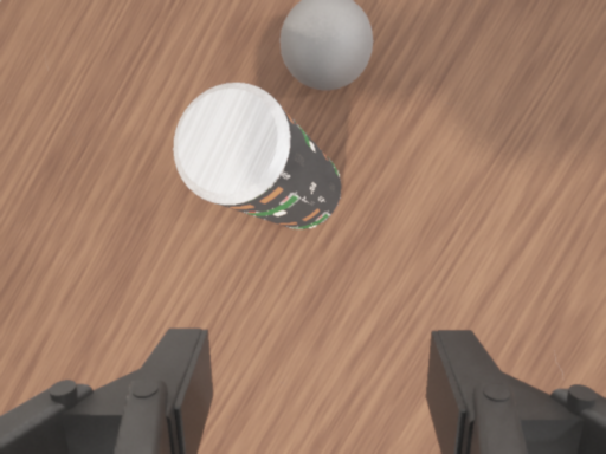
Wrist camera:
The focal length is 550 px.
the can at (255, 159) camera distance:
23 centimetres
camera depth of the ball at (326, 43):
31 centimetres
point (418, 373) distance from lens:
33 centimetres
est. distance the can at (255, 159) to point (310, 135):
14 centimetres
measured depth of point (28, 13):
43 centimetres
shallower of point (310, 135) and point (603, 401):
point (603, 401)
point (474, 307) distance from lens:
33 centimetres
